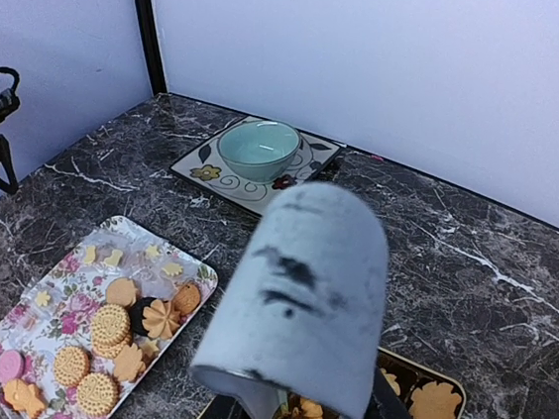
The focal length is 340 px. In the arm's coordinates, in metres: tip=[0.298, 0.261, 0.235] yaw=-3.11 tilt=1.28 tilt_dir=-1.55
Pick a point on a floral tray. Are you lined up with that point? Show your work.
Floral tray: at (33, 330)
Spot straight below the gripper: (306, 380)
Gap right in the picture ~ -0.328 m
Gap up in the picture ~ 0.092 m
Picture right, in the arm's axes = (cos(yaw), sin(yaw)) = (cos(-3.11), sin(-3.11)) = (-1.000, -0.032)
Picture up, in the arm's axes = (-sin(yaw), cos(yaw)) = (0.032, -1.000)
Move = gap right * picture right + gap up * picture up = -0.328 * (-1.000, -0.032) + 0.092 * (0.032, -1.000) = (0.331, -0.082) m
Goal = tip + move = (0.298, 0.261) + (0.331, -0.082) = (0.629, 0.179) m
Length of the move = sqrt(0.331**2 + (-0.082)**2) = 0.341 m
Lined up (within 0.02 m)? 0.341 >= 0.02, so no
